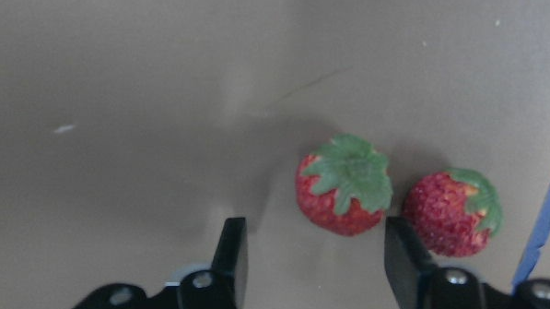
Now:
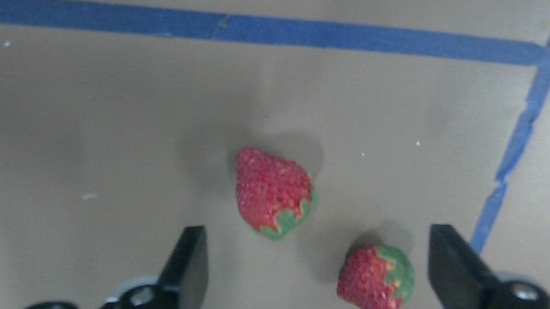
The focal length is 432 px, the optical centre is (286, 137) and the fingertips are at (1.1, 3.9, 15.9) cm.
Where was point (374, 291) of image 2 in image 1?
[453, 224]
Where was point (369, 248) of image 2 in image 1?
[438, 173]
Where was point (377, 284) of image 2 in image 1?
[456, 215]
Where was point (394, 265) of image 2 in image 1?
[476, 189]
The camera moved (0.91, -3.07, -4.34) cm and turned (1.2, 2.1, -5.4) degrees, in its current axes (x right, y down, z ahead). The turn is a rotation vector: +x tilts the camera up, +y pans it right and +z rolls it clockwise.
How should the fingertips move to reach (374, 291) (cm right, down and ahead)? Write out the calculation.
Match in image 1: (453, 224)
Lens distortion: small
With the camera's turn undone = (453, 224) rotated by (-1.2, -2.1, 5.4) degrees = (427, 247)
Disparity in x = 427 − 374 = 53 px
Pixels from centre = 427 − 286 = 141 px
Depth = (focal length × move right − pixels from centre × move ahead) ÷ disparity = (432 × 0.91 − 141 × (-4.34)) ÷ 53 = (393.12 − (-611.94)) ÷ 53 = 1005.06 ÷ 53 = 19.0 cm
Right of the camera = (x − centre x) × depth ÷ focal length = (374 − 286) × 19.0 ÷ 432 = 3.9 cm
Down from the camera = (y − centre y) × depth ÷ focal length = (291 − 137) × 19.0 ÷ 432 = 6.8 cm
Offset = (right, down, depth) − fingertips = (3.9, 6.8, 19.0) − (1.1, 3.9, 15.9) = (2.8, 2.9, 3.1) cm
Between the fingers? no
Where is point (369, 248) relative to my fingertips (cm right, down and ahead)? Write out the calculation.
Match in image 1: (438, 173)
Lens distortion: small
With the camera's turn undone = (438, 173) rotated by (-1.2, -2.1, 5.4) degrees = (416, 195)
Disparity in y = 195 − 248 = -53 px
Pixels from centre = 195 − 137 = 58 px
Depth = (focal length × move down − pixels from centre × move ahead) ÷ disparity = (432 × (-3.07) − 58 × (-4.34)) ÷ (-53) = (-1326.24 − (-251.72)) ÷ (-53) = -1074.52 ÷ (-53) = 20.3 cm
Right of the camera = (x − centre x) × depth ÷ focal length = (369 − 286) × 20.3 ÷ 432 = 3.9 cm
Down from the camera = (y − centre y) × depth ÷ focal length = (248 − 137) × 20.3 ÷ 432 = 5.2 cm
Offset = (right, down, depth) − fingertips = (3.9, 5.2, 20.3) − (1.1, 3.9, 15.9) = (2.8, 1.3, 4.4) cm
Between the fingers? no
